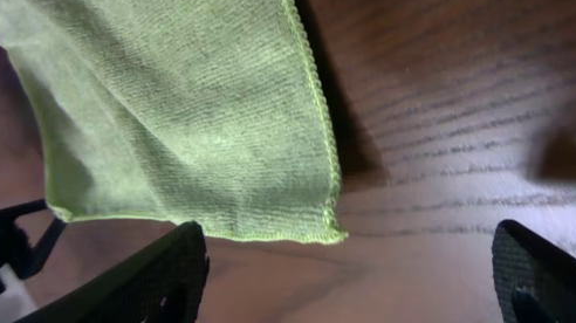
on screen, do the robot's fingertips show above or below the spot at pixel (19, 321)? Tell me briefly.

The robot's fingertips appear above the spot at pixel (19, 321) in the image.

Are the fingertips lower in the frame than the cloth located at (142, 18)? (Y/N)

Y.

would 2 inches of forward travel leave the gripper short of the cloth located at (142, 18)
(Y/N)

Y

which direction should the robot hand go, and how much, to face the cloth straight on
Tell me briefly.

3.7 inches to the left and 1.5 inches up, roughly.

